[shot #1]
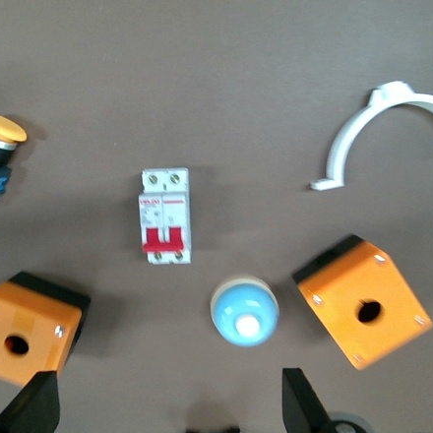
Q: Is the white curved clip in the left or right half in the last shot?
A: Right.
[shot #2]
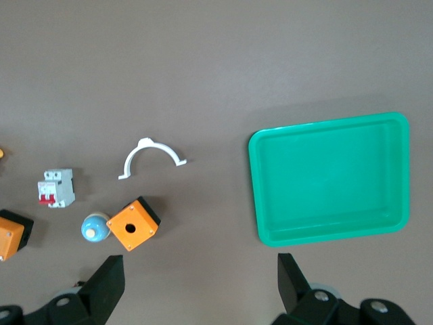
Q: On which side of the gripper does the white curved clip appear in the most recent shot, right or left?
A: Left.
